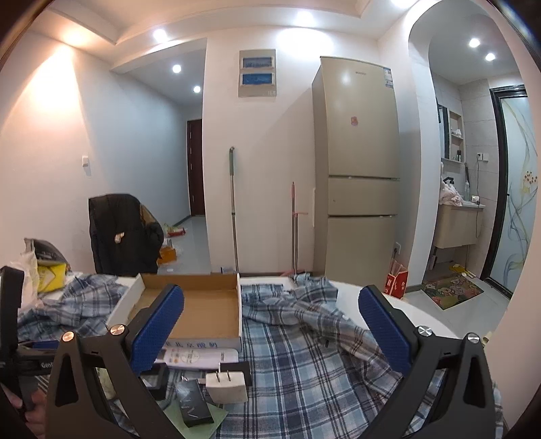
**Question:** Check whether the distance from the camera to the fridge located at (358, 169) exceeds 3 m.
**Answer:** no

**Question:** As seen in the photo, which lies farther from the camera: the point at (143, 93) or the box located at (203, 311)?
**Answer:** the point at (143, 93)

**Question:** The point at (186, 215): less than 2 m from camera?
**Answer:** no

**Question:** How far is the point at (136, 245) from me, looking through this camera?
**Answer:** 1.30 m

